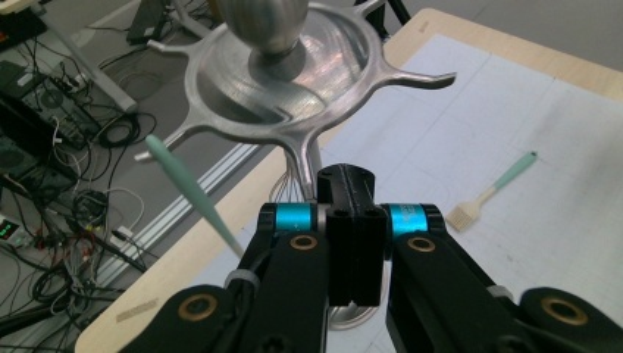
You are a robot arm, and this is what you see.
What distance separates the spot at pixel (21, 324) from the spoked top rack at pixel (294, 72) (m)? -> 1.507 metres
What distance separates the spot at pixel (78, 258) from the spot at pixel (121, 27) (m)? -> 1.513 metres
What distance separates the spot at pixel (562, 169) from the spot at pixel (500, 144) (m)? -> 0.097 metres
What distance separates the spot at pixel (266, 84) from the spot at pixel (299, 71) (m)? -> 0.014 metres
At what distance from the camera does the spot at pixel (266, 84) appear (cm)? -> 12.6 centimetres
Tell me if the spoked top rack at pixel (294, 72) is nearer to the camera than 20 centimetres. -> Yes
